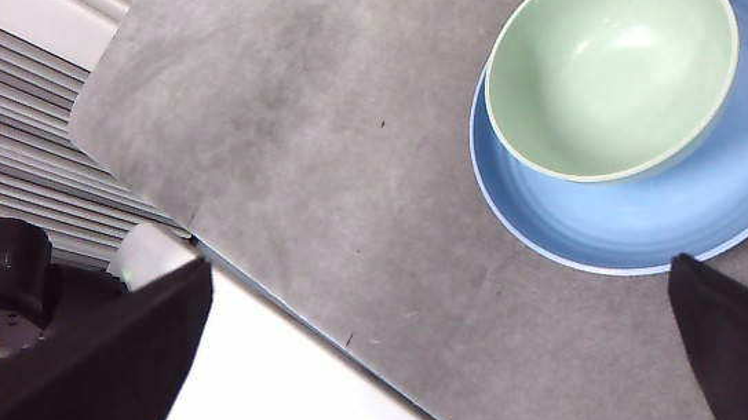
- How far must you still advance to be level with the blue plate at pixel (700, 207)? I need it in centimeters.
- 18.7 centimeters
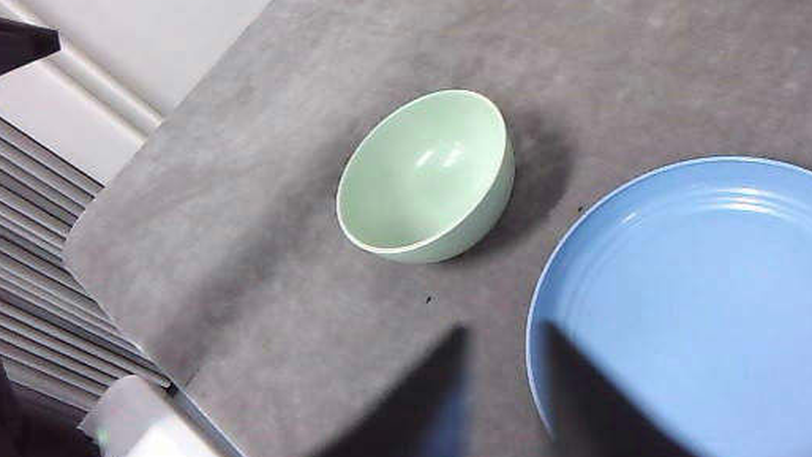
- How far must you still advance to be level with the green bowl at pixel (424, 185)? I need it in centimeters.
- 41.1 centimeters
